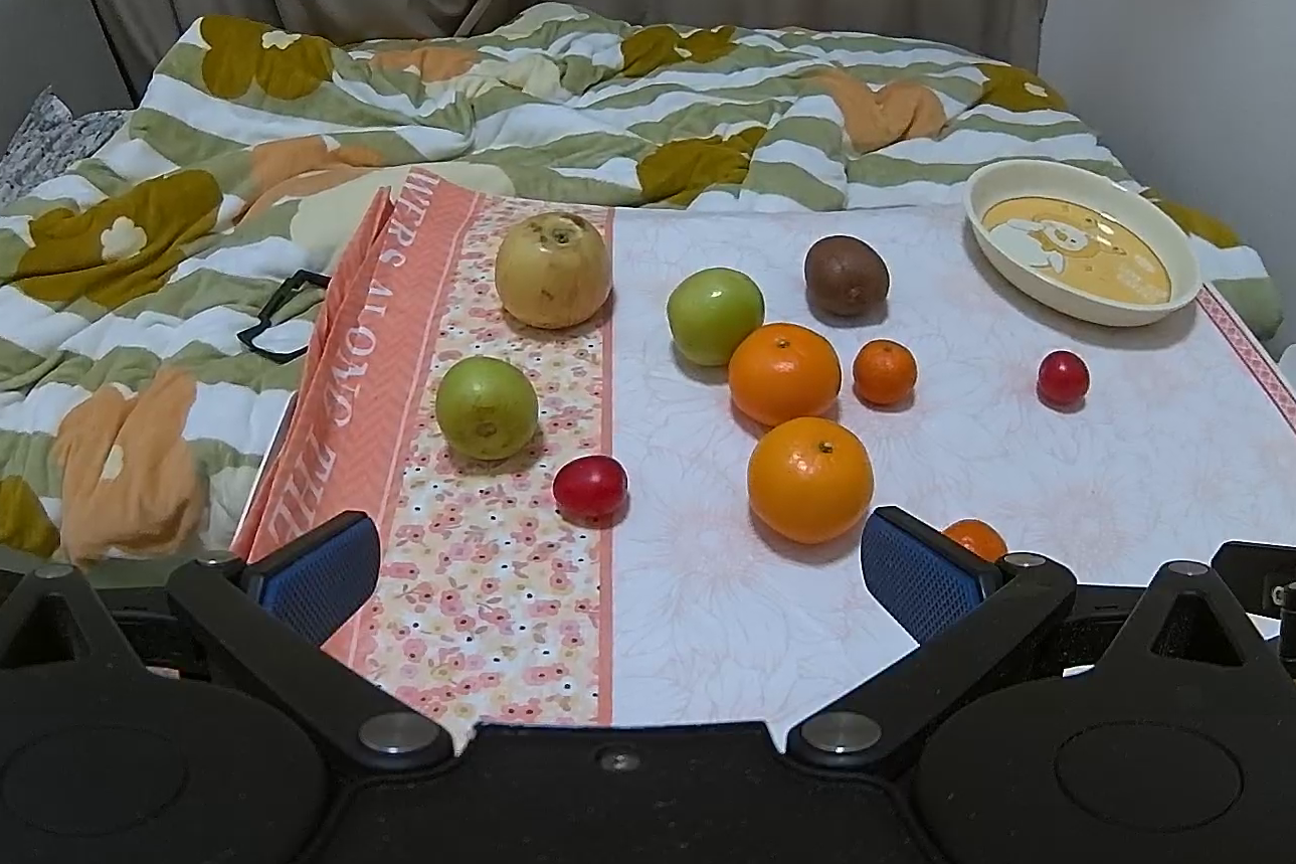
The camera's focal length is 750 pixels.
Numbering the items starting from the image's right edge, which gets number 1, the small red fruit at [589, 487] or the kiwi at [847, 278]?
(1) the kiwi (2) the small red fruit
(1)
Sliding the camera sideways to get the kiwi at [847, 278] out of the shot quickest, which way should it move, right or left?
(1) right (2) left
(2)
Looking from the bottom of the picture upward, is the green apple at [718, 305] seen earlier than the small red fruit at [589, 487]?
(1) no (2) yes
(1)
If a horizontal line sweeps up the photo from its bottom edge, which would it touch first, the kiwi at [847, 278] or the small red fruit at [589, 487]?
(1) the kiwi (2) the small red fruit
(2)
